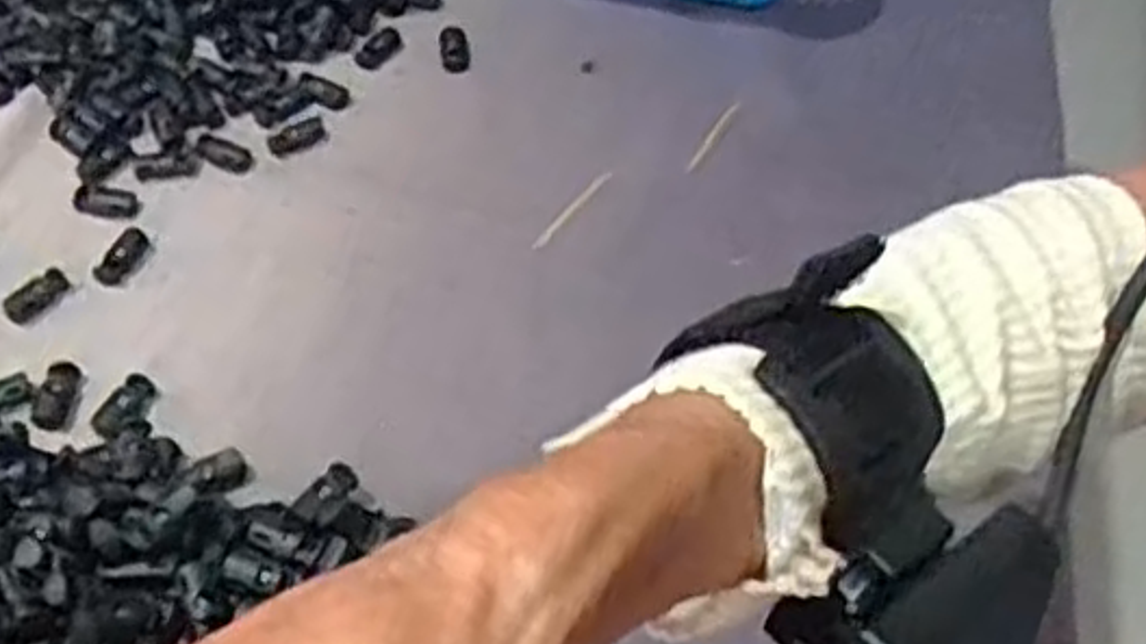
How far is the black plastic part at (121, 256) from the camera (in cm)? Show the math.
Edge pixels: (144, 232), (102, 284)
Real size ≈ 2.9 cm
Apparent size = sqrt((144 - 102)^2 + (284 - 232)^2) = 67 px
Focal length ≈ 1310 px
Depth = focal length * real size / apparent size = 1310 * 2.9 / 67 = 56.7 cm
